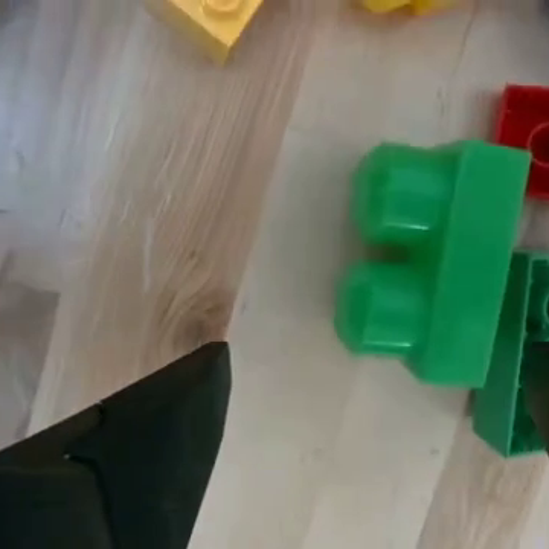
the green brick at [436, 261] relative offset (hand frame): right 14mm, up 17mm, forward 23mm
